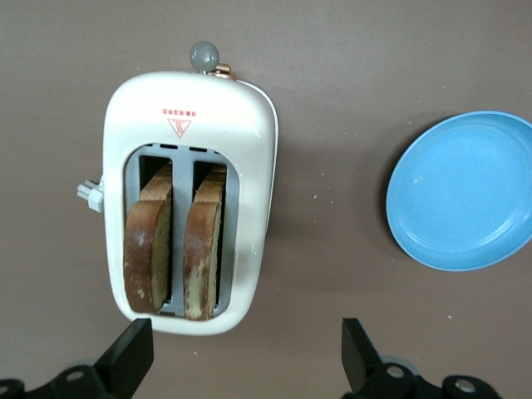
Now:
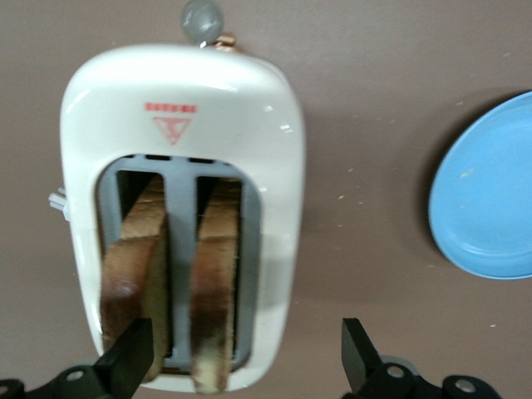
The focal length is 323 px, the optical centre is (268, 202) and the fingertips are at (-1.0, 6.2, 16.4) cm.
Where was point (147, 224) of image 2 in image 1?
[158, 192]
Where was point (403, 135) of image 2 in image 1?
[365, 147]
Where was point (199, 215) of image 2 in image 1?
[195, 190]
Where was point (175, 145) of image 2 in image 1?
[181, 137]
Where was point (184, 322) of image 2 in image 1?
[181, 273]
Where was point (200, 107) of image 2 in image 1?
[199, 113]
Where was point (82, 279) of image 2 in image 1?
[109, 235]
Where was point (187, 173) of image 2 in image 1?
[188, 158]
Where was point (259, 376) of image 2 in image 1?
[236, 323]
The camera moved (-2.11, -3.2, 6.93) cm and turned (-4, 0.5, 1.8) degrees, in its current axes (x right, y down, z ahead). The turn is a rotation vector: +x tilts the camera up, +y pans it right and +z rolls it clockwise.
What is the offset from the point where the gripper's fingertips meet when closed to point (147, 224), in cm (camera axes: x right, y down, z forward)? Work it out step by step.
Same point in image 1: (158, 192)
Lens distortion: small
Without the rotation = (158, 192) rotated by (4, -0.5, -1.8) degrees = (154, 173)
Disparity in y = 173 − 224 = -51 px
Pixels from centre = 173 − 202 = -29 px
Depth = (focal length × move down − pixels from centre × move ahead) ÷ disparity = (323 × (-3.2) − (-29) × 6.93) ÷ (-51) = (-1033.6 − (-200.97)) ÷ (-51) = -832.63 ÷ (-51) = 16.3 cm
Right of the camera = (x − centre x) × depth ÷ focal length = (147 − 268) × 16.3 ÷ 323 = -6.1 cm
Down from the camera = (y − centre y) × depth ÷ focal length = (224 − 202) × 16.3 ÷ 323 = 1.1 cm
From the fingertips = (right, down, depth) − fingertips = (-6.1, 1.1, 16.3) − (-1.0, 6.2, 16.4) = (-5.1, -5.1, -0.1) cm
Between the fingers? no
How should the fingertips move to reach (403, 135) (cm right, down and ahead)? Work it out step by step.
Same point in image 1: (365, 147)
Lens distortion: small
Without the rotation = (365, 147) rotated by (4, -0.5, -1.8) degrees = (361, 121)
Disparity in x = 361 − 403 = -42 px
Pixels from centre = 361 − 268 = 93 px
Depth = (focal length × move right − pixels from centre × move ahead) ÷ disparity = (323 × (-2.11) − 93 × 6.93) ÷ (-42) = (-681.53 − 644.49) ÷ (-42) = -1326.02 ÷ (-42) = 31.6 cm
Right of the camera = (x − centre x) × depth ÷ focal length = (403 − 268) × 31.6 ÷ 323 = 13.2 cm
Down from the camera = (y − centre y) × depth ÷ focal length = (135 − 202) × 31.6 ÷ 323 = -6.6 cm
From the fingertips = (right, down, depth) − fingertips = (13.2, -6.6, 31.6) − (-1.0, 6.2, 16.4) = (14.2, -12.8, 15.2) cm
Between the fingers? no
